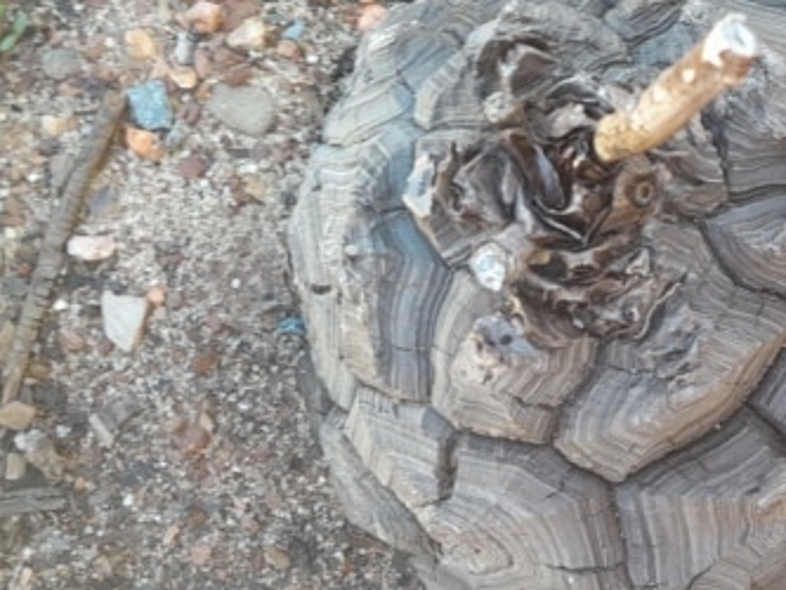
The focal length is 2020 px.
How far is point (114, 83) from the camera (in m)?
0.639
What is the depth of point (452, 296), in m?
0.480
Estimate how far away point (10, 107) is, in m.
0.643
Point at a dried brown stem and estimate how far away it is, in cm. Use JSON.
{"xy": [680, 93], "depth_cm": 37.2}
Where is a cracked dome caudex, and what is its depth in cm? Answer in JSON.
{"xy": [643, 293], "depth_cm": 46.0}
